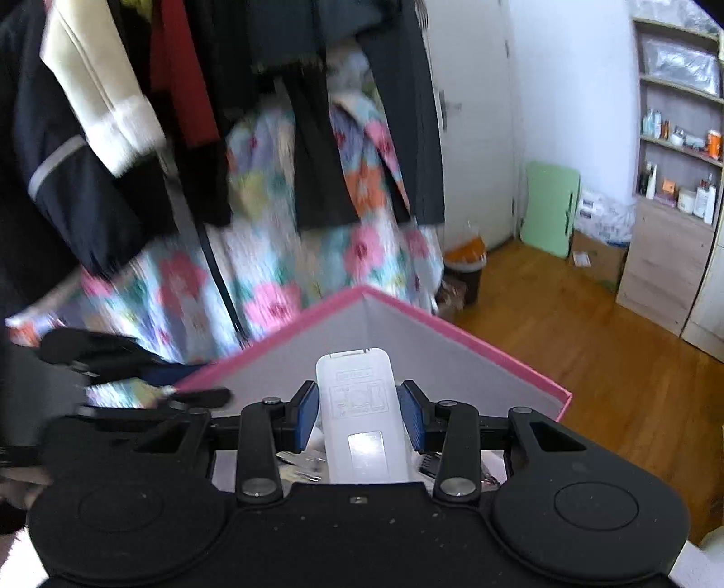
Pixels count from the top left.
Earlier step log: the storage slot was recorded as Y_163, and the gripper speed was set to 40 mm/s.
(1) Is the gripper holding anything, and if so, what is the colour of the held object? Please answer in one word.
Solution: White
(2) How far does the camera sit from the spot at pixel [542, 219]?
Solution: 1.983 m.
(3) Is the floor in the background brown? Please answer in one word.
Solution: Yes
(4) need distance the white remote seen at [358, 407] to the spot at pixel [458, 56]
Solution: Somewhere around 1.847 m.
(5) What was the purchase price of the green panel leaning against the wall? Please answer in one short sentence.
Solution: The price of the green panel cannot be determined from the photo.
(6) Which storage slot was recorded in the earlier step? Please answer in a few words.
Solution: Storage slot Y_163
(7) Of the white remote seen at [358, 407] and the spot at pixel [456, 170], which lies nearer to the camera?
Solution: the white remote seen at [358, 407]
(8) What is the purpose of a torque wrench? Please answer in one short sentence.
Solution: A torque wrench is used to tighten a fastener to a specified torque.
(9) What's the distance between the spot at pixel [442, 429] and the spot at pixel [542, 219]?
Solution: It's about 2.351 m.
